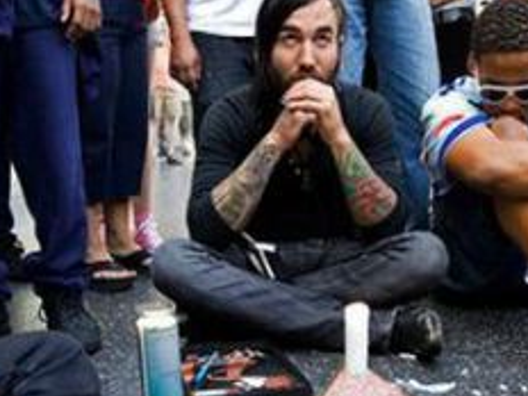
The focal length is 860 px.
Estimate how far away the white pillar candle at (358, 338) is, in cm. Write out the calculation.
Edges: (357, 302), (357, 375)
Physical size ≈ 16.8 cm
Size in the image = 375 − 302 = 73 px
Distance = focal length × physical size ÷ size in the image = 860 × 16.8 ÷ 73 = 197.9 cm
